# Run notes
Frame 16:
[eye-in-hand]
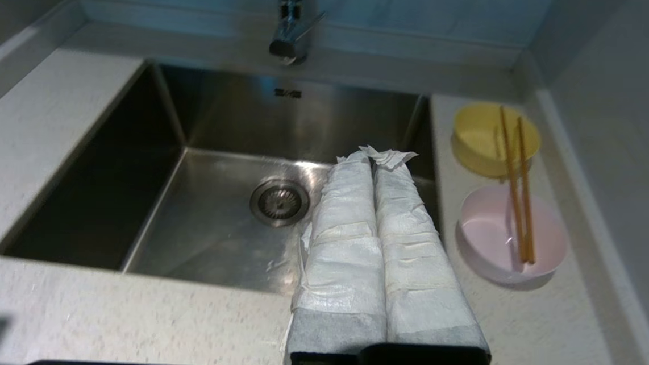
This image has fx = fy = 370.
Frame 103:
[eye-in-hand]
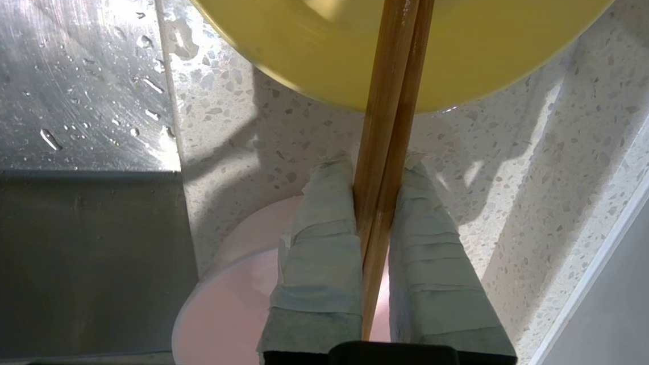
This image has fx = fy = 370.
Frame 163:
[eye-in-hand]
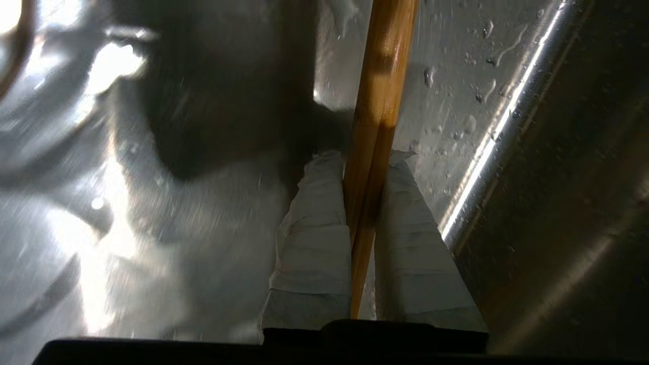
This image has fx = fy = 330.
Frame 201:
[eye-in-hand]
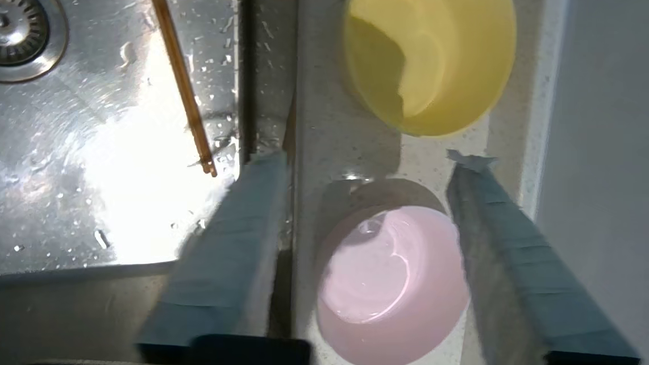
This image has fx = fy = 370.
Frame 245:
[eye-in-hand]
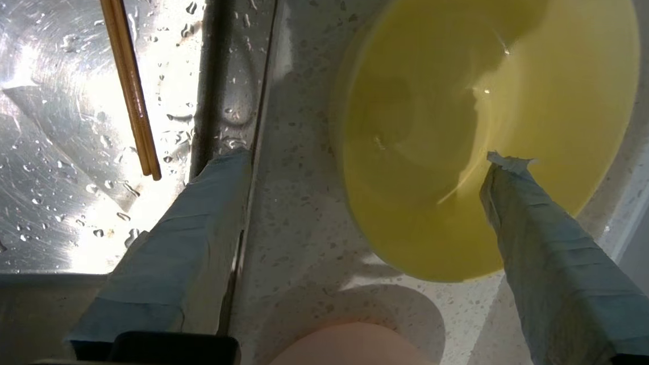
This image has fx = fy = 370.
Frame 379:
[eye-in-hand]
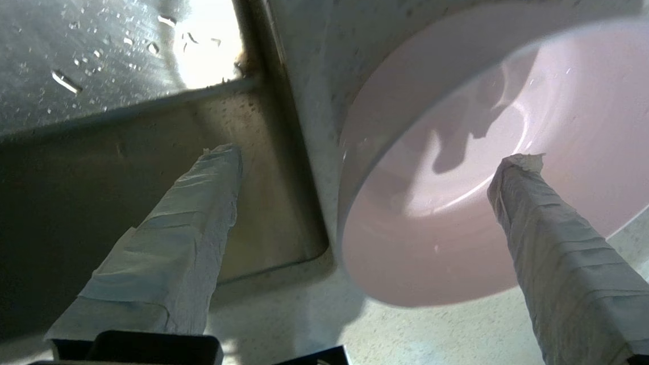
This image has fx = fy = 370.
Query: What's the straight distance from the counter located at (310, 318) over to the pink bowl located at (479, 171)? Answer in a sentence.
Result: That's roughly 14.4 cm.
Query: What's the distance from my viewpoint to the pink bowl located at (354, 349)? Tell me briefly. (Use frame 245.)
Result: Roughly 17.6 cm from the viewpoint.
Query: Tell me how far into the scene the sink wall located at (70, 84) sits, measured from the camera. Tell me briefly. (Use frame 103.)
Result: Somewhere near 34.3 cm.
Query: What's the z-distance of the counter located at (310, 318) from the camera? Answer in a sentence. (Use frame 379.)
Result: It's about 24.1 cm away.
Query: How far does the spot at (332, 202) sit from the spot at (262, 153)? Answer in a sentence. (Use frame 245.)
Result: That's roughly 4.1 cm.
